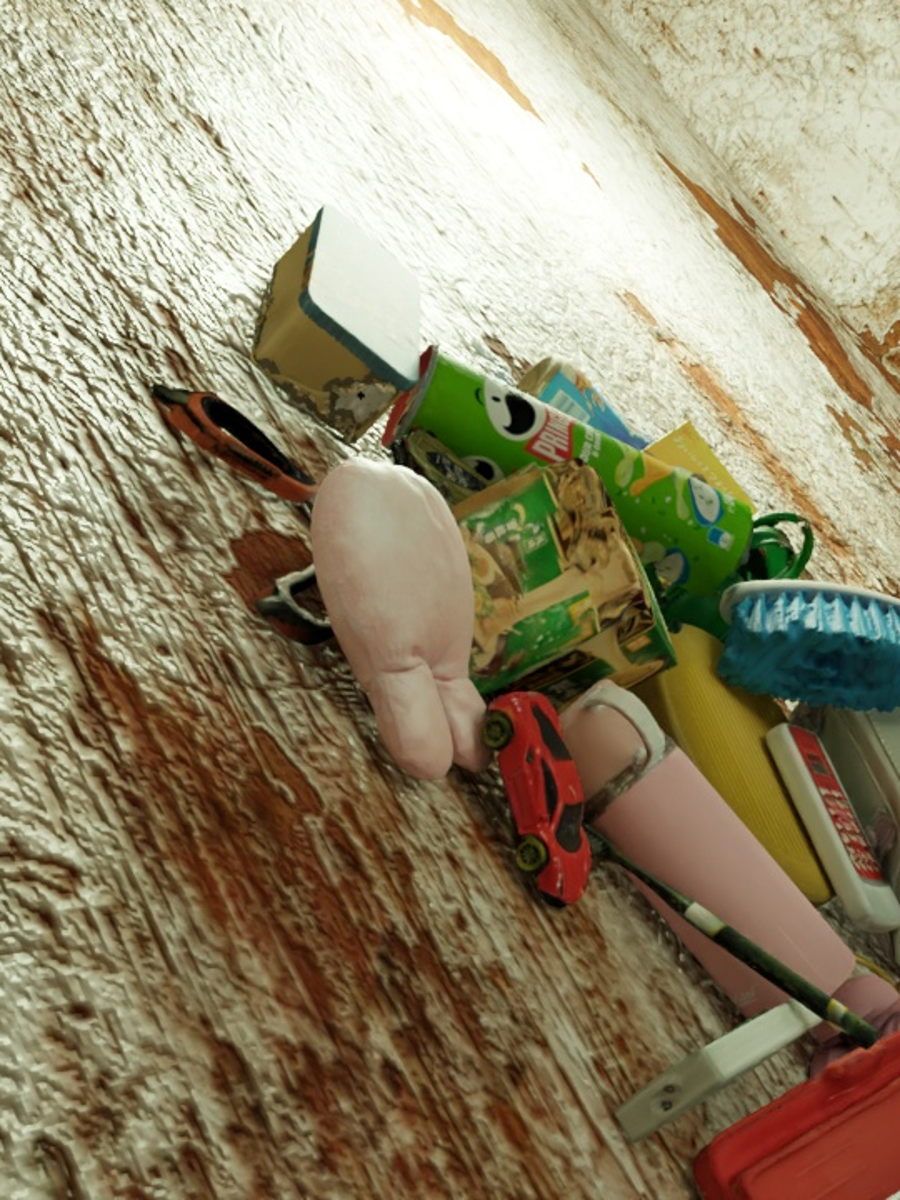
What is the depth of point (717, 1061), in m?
0.693
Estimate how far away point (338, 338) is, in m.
0.919
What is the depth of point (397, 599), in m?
0.710
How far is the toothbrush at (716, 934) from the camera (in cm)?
74.5
